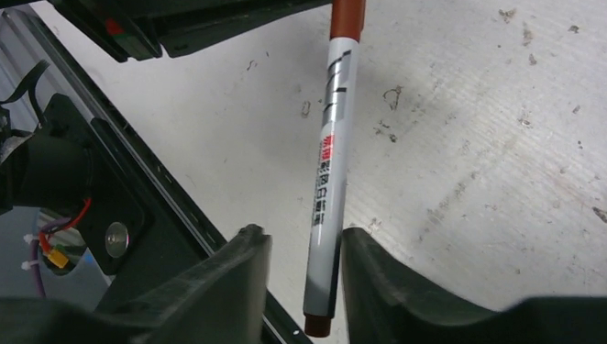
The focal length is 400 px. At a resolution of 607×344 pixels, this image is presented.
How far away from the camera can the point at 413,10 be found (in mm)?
237

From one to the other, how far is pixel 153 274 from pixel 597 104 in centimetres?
31.1

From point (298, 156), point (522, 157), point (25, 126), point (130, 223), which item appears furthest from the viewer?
point (25, 126)

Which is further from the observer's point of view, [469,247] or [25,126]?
[25,126]

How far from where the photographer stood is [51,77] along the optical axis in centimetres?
43.3

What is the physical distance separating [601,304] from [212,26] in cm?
14.5

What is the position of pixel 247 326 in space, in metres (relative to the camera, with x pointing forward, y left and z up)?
(0.091, 0.013, -0.035)

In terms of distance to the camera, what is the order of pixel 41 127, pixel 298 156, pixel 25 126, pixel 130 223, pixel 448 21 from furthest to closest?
pixel 25 126
pixel 41 127
pixel 130 223
pixel 298 156
pixel 448 21

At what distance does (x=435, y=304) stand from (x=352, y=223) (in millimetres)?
167

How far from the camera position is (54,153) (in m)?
0.329

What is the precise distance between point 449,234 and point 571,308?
188 millimetres

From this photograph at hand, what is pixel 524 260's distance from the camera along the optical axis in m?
0.190

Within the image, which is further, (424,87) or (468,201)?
(424,87)

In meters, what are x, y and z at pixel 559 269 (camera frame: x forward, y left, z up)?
(0.182, -0.121, -0.046)

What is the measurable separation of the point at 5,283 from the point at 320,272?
456 mm

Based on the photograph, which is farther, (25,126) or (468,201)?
(25,126)

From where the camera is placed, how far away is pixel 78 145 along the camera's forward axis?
1.192ft

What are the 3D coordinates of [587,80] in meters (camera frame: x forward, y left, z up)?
(0.187, -0.136, 0.044)

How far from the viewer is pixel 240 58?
0.303 m

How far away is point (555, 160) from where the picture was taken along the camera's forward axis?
189 mm

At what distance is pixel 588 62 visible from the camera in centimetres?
18.8

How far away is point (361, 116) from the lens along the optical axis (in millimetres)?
245

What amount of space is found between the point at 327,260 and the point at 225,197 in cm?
18.0
